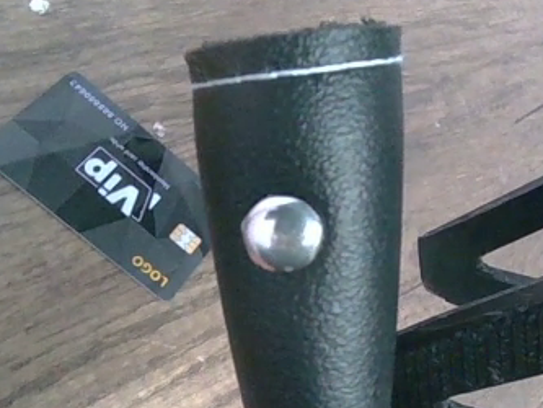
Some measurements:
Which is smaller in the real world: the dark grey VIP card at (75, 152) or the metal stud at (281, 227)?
the metal stud

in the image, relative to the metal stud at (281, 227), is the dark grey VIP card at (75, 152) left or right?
left

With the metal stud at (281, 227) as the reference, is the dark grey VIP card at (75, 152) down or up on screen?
up

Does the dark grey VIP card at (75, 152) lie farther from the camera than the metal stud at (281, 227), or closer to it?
farther

